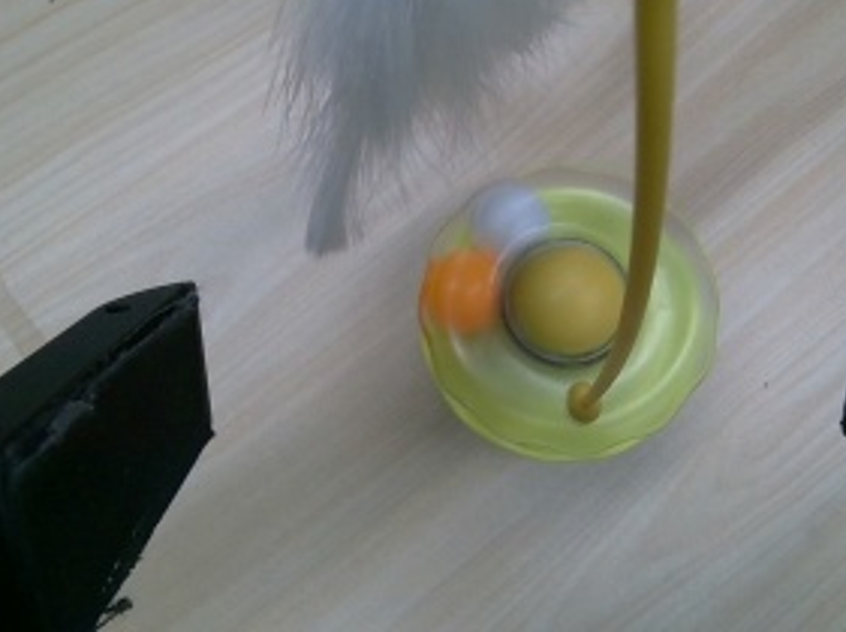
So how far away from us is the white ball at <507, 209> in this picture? 191mm.
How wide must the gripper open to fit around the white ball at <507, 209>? 22mm.
